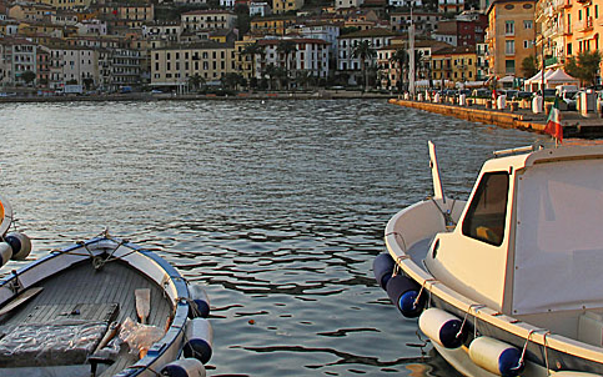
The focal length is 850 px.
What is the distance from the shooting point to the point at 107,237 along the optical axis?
36.4 feet

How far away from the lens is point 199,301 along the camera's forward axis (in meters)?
9.07

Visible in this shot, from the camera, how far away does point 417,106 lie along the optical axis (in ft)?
265

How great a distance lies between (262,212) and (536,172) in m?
12.4

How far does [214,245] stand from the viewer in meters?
15.9

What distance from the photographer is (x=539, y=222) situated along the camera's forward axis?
7577 mm

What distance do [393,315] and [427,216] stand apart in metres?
1.37

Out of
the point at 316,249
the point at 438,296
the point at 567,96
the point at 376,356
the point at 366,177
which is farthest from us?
the point at 567,96

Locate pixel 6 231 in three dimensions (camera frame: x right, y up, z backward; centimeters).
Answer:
(-442, -66, -1250)

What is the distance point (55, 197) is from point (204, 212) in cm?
575

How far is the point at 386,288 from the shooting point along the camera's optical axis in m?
9.76

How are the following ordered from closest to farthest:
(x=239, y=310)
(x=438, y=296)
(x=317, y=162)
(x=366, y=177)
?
1. (x=438, y=296)
2. (x=239, y=310)
3. (x=366, y=177)
4. (x=317, y=162)

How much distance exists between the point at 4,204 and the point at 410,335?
7587 millimetres

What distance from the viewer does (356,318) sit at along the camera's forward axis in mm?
11251

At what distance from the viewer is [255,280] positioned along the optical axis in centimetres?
1325

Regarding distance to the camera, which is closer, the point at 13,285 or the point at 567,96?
the point at 13,285

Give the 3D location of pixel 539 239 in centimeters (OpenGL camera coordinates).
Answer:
(202, -42, -759)

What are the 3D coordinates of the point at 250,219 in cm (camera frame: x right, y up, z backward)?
(-114, -67, -1880)

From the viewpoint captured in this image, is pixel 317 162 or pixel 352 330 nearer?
pixel 352 330

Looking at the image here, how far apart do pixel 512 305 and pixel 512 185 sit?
102 centimetres

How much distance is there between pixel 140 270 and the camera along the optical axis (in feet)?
33.2

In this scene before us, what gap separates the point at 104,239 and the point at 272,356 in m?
2.77
